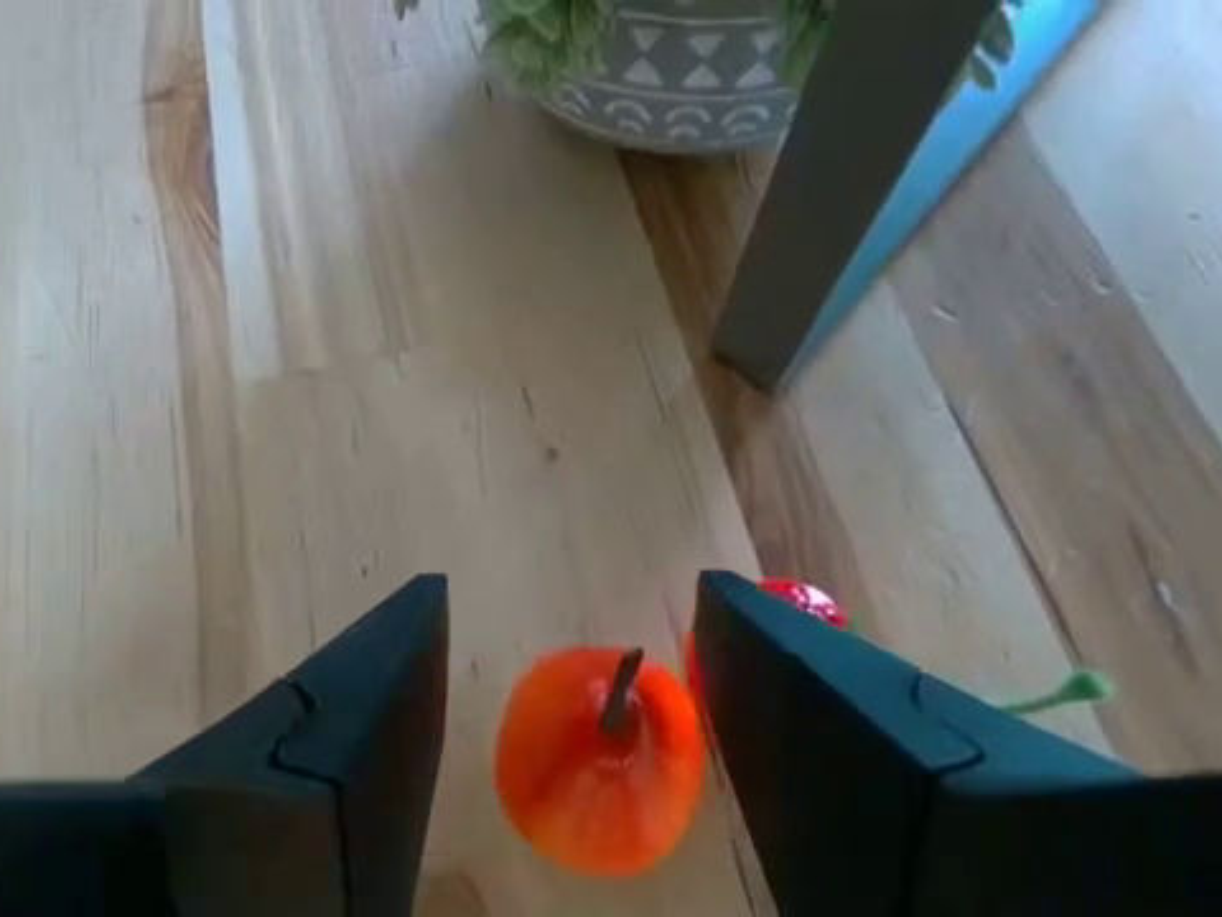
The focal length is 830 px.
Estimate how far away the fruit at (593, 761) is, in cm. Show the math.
Physical size ≈ 2.9 cm
Edge pixels: (497, 761), (703, 761)
Size in the image = 703 - 497 = 206 px
Distance from the camera = focal length · physical size / size in the image = 830 · 2.9 / 206 = 11.7 cm
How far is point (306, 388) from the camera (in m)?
0.160
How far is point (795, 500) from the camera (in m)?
0.146
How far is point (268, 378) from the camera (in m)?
0.161
